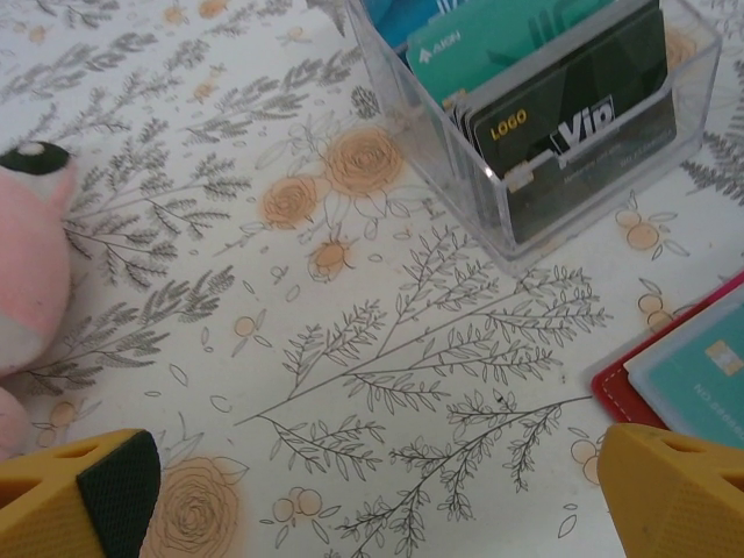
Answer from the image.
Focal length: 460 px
**Question:** Along the gripper's forward direction, how far do the fingertips have left to the pink plush toy at (29, 267)? I need it in mm.
**Answer:** 91

**Question:** Distance, please: fingertips to the card holder at (622, 374). I need it in mm.
**Answer:** 116

**Question:** How far does the pink plush toy at (29, 267) sit to either side of the jaws? I need it in mm.
**Answer:** left by 135

